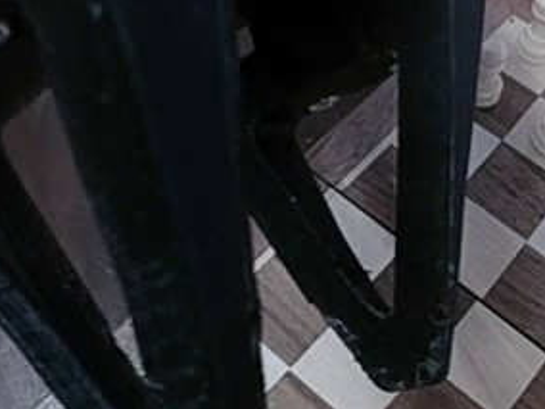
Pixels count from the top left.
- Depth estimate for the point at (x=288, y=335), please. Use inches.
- 8in
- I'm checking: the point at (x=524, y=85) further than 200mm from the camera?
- Yes
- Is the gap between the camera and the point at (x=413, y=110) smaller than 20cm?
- Yes
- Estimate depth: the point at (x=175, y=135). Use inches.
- 2in
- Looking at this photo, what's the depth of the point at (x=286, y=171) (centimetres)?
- 13cm
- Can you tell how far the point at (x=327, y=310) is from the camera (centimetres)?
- 12cm
